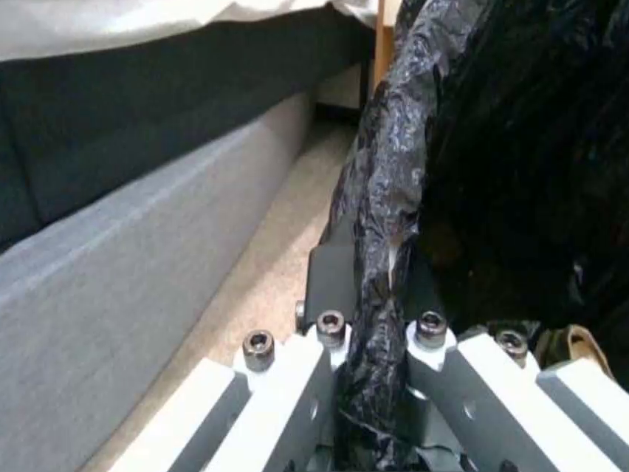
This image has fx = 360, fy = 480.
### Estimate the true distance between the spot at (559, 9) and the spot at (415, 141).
That's roughly 85 millimetres.

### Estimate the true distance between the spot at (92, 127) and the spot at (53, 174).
That's roughly 47 millimetres.

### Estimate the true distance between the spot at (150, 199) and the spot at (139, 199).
That's roughly 12 millimetres.

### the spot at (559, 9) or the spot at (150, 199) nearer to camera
The spot at (559, 9) is the nearer one.

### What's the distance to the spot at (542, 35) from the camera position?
145 millimetres or so.

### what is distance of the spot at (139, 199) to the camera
It's 402 millimetres away.

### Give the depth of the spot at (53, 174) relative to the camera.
329 millimetres, roughly.

